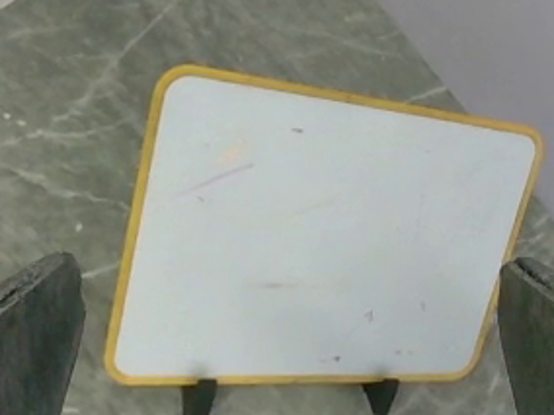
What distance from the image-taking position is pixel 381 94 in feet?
2.247

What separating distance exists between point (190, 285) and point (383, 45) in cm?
32.4

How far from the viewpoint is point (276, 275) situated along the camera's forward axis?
0.519m

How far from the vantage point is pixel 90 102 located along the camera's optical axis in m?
0.571

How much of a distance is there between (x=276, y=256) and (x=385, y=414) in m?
0.160

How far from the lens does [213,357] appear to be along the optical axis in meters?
0.523

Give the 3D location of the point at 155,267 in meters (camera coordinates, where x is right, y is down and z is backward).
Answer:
(-0.075, 0.037, -0.484)

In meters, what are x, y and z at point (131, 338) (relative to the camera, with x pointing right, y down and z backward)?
(-0.091, 0.082, -0.495)

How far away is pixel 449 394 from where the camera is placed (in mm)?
634

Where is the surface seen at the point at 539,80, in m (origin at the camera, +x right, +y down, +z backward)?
(0.225, -0.109, -0.643)

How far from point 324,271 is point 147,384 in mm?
144

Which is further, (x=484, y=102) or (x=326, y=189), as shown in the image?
(x=484, y=102)

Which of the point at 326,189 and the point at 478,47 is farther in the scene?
the point at 478,47

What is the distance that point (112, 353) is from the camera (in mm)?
495

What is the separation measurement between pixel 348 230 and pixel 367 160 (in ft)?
0.167

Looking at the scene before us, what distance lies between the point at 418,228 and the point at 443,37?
224 millimetres

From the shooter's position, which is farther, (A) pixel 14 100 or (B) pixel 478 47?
(B) pixel 478 47

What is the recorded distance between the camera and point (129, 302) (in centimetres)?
48.6

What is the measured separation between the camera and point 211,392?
51.8cm

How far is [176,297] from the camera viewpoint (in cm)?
49.7

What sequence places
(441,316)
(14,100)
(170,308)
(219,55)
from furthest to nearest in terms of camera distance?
(219,55) > (441,316) > (14,100) > (170,308)

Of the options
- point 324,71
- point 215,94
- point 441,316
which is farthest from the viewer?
point 324,71

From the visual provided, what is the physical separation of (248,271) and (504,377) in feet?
0.932
